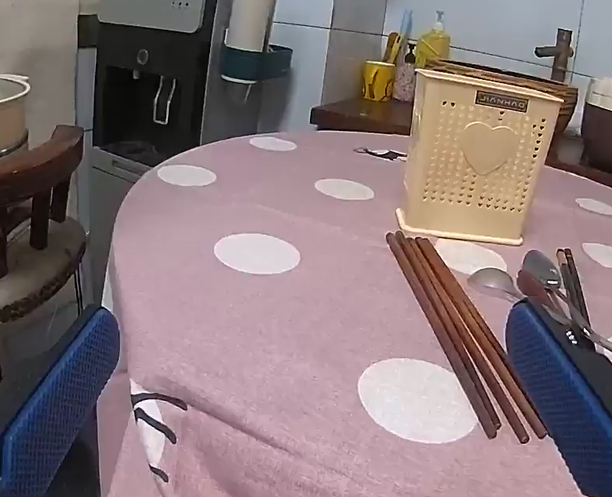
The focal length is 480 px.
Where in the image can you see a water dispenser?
(162, 80)

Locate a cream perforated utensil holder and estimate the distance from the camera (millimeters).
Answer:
(476, 158), 428 millimeters

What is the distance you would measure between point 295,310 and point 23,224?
1.456 feet

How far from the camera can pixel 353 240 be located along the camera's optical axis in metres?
0.438

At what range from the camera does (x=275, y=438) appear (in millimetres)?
222

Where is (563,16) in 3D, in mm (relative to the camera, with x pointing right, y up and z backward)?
(740, 630, -1108)

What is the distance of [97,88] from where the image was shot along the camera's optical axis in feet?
3.331

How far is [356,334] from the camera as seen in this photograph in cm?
31.0

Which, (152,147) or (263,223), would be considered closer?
(263,223)

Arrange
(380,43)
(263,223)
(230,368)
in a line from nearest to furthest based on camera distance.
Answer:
(230,368)
(263,223)
(380,43)

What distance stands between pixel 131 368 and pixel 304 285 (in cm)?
14.3

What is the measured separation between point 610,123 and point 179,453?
91.7cm

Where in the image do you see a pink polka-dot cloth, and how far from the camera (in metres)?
(296, 316), 0.321 metres

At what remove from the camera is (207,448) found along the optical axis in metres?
0.225

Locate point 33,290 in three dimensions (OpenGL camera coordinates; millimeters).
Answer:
(-317, -60, -500)

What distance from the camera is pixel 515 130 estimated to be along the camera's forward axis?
412 millimetres

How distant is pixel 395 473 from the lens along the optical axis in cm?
20.9

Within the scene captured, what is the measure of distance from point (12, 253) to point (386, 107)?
3.022 feet

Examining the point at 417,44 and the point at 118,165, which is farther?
the point at 417,44

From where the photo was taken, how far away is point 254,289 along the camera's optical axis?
0.345 m
